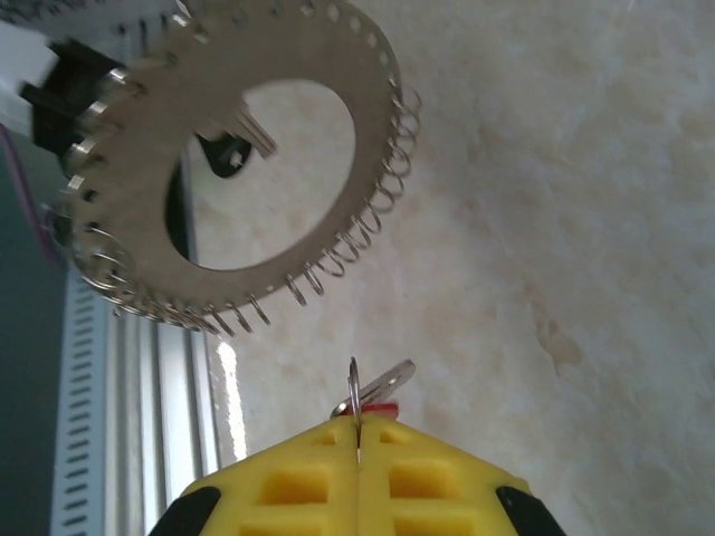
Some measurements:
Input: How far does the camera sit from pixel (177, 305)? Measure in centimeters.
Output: 17.2 centimeters
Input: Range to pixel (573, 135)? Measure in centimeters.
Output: 43.6 centimeters
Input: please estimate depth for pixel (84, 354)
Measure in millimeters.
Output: 383 millimeters
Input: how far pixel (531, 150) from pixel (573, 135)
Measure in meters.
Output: 0.047 meters
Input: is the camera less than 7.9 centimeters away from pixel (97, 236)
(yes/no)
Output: no
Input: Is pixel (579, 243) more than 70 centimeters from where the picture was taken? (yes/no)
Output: no
